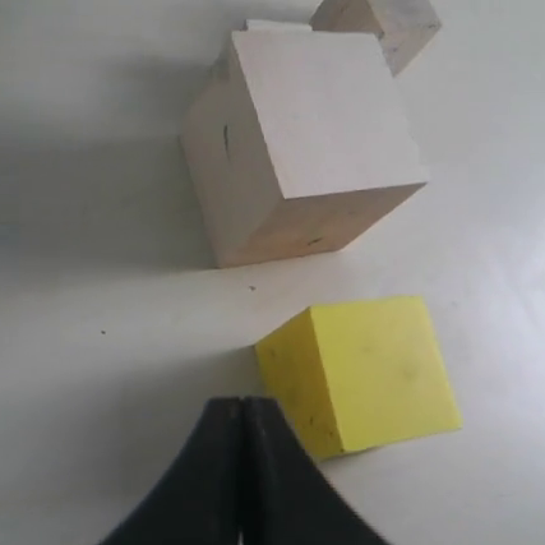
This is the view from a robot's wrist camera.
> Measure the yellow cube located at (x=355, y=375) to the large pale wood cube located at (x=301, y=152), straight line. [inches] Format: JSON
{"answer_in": 3.8}
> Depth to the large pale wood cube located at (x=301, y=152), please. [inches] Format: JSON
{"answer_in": 10.4}
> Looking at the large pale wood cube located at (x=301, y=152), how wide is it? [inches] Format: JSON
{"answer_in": 4.3}
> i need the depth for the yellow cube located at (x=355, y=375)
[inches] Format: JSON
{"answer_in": 10.1}
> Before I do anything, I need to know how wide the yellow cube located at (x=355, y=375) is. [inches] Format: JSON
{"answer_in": 3.1}
